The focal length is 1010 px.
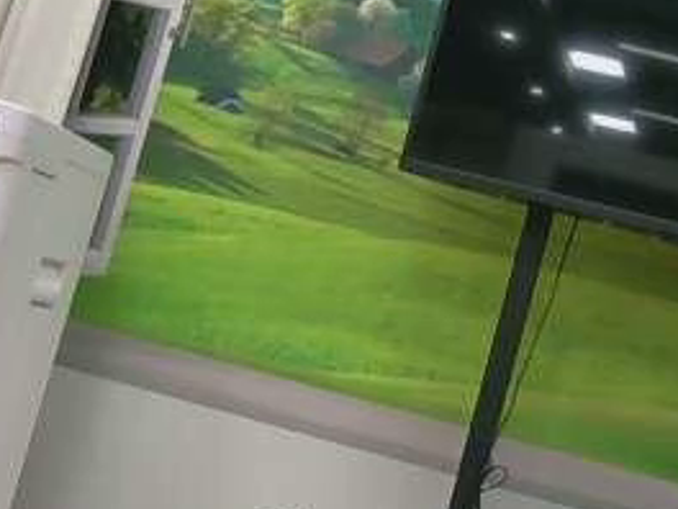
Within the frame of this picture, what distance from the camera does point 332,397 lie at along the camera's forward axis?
1795 mm

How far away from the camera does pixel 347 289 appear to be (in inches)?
71.47

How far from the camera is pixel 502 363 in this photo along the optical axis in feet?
5.276

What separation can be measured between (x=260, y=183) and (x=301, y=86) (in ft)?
0.637

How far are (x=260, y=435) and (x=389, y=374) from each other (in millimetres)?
256

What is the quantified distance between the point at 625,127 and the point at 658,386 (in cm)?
46.8

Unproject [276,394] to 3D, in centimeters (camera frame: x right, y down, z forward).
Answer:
(-10.8, 25.1, 182.1)

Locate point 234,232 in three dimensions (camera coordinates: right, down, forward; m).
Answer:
(-0.183, -0.038, 1.880)

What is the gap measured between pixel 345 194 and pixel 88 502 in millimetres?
726

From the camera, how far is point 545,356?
171.3cm

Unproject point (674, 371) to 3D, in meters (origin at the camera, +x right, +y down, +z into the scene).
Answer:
(0.572, 0.200, 1.656)

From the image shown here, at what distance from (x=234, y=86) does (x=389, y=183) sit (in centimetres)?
34.6

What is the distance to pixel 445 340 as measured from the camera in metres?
1.760

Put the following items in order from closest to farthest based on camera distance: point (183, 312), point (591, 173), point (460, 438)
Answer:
1. point (591, 173)
2. point (460, 438)
3. point (183, 312)

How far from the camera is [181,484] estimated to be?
1.842 m

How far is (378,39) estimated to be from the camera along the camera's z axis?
1865 mm

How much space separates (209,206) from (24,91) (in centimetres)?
36.2

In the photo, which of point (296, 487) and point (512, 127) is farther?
point (296, 487)

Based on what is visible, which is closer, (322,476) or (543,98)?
(543,98)

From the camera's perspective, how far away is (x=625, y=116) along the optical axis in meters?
1.488

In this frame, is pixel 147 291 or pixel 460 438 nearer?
pixel 460 438

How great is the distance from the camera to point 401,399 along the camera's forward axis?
1765 mm

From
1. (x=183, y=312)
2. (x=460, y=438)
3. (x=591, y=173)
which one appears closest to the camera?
(x=591, y=173)
